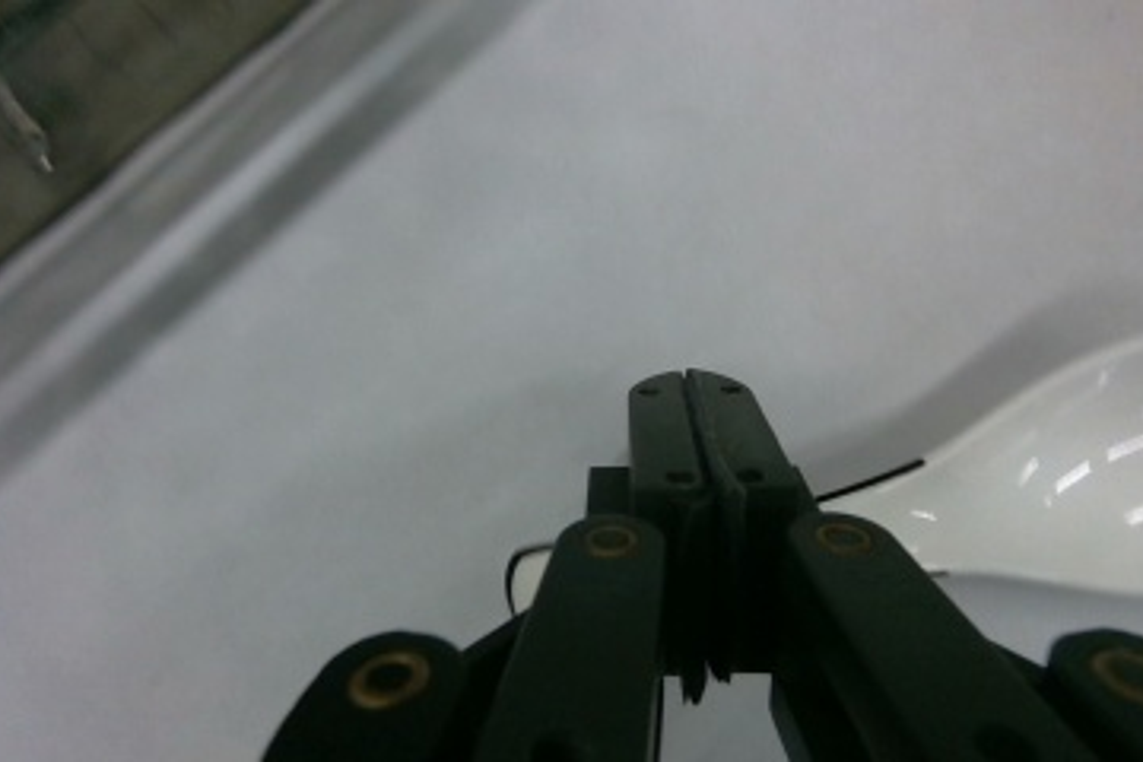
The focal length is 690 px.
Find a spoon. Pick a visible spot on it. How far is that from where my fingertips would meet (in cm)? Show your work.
Where the fingertips would meet: at (687, 427), depth ≈ 11.4 cm
Spoon: at (1116, 487), depth ≈ 11.0 cm
Forward = object depth − fingertip depth = 11.0 − 11.4 = -0.4 cm
Right of the fingertips ≈ 6.9 cm
Down from the fingertips ≈ 1.0 cm
Straight-line distance = √(forward² + right² + down²) = √((-0.4)² + 6.9² + 1.0²) = 7.0 cm
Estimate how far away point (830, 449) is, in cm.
12.1
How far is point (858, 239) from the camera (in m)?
0.12
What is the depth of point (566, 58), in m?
0.12
